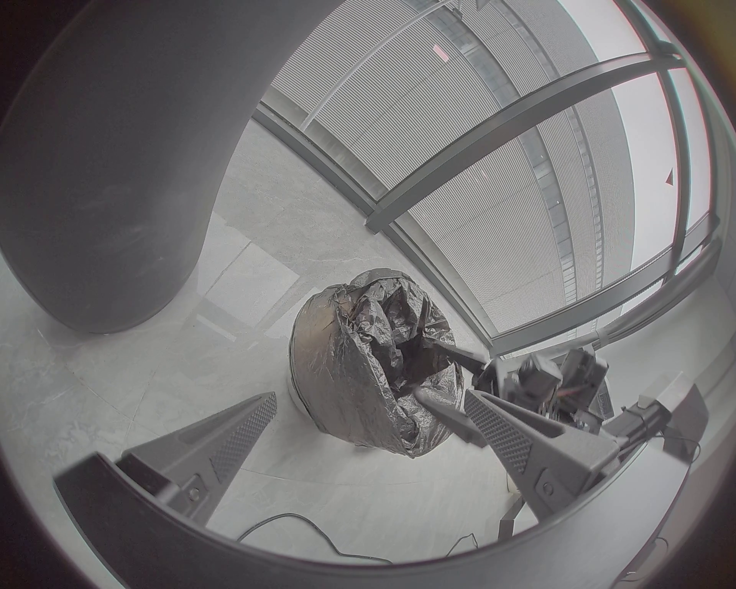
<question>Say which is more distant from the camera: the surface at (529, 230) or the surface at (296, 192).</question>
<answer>the surface at (529, 230)</answer>
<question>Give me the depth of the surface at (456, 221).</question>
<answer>roughly 0.876 m</answer>
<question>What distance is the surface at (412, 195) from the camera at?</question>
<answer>roughly 0.697 m</answer>
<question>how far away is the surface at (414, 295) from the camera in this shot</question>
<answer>roughly 0.278 m</answer>
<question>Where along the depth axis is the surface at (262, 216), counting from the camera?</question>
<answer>roughly 0.441 m</answer>
